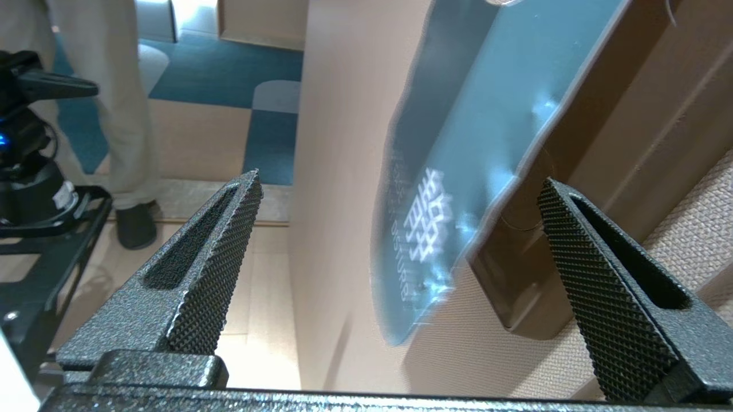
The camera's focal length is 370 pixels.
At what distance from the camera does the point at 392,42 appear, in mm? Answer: 283 mm
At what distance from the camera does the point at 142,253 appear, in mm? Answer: 1196 mm
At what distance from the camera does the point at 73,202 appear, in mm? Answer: 547 mm
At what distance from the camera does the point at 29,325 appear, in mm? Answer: 425 mm
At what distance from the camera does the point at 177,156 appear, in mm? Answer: 1652 mm
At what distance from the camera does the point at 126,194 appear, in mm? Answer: 1223 mm
